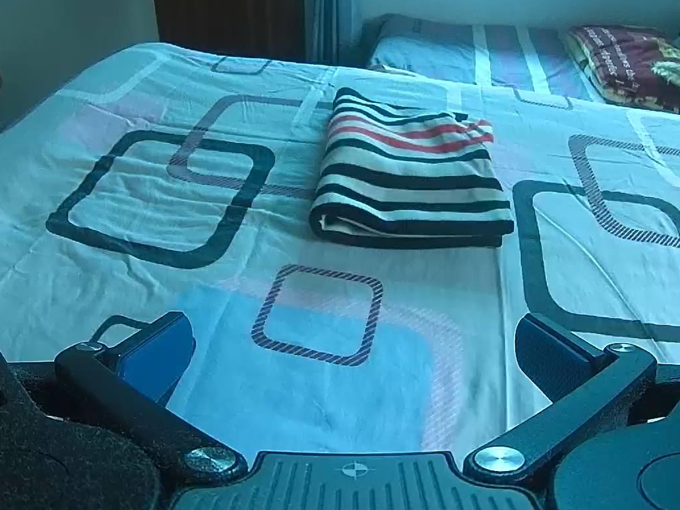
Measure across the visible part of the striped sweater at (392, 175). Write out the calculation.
True size ≈ 20.2 cm
Edge pixels: (322, 161), (507, 200)
Apparent size = sqrt((507 - 322)^2 + (200 - 161)^2) = 189 px
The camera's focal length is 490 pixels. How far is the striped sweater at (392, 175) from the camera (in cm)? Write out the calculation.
Distance = focal length * true size / apparent size = 490 * 20.2 / 189 = 52.4 cm
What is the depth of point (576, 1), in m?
1.938
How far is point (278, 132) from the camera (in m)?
0.640
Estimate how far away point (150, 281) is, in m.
0.412
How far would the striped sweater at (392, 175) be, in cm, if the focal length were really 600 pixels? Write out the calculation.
Distance = focal length * true size / apparent size = 600 * 20.2 / 189 = 64.1 cm
